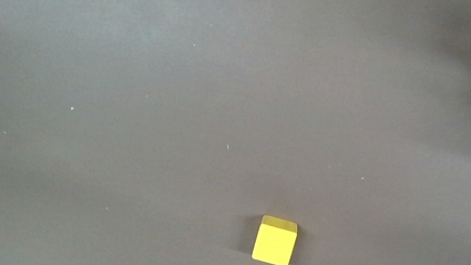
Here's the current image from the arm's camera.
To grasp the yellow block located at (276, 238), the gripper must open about 49 mm.
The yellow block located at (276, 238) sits 571 mm from the camera.
